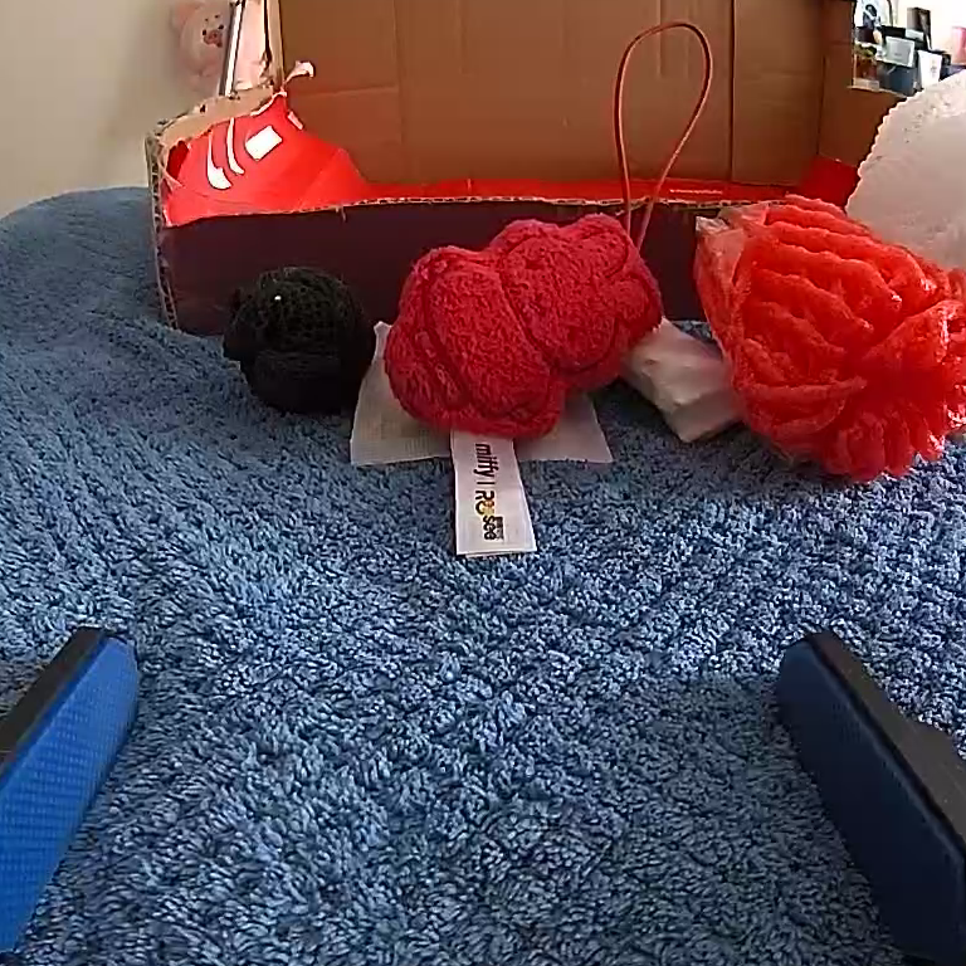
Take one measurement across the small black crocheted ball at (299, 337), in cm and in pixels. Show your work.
True size ≈ 3.4 cm
Opposite edges: (282, 412), (316, 270)
Apparent size = √((316 − 282)² + (412 − 270)²) = 146 px
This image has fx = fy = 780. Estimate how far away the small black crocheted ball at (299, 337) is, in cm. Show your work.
Depth = focal length × true size ÷ apparent size = 780 × 3.4 ÷ 146 = 18.2 cm
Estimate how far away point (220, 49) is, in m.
1.204
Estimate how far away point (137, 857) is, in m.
0.078
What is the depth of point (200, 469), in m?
0.164
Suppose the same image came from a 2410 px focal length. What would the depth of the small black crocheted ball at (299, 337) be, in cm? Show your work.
Depth = focal length × true size ÷ apparent size = 2410 × 3.4 ÷ 146 = 56.1 cm
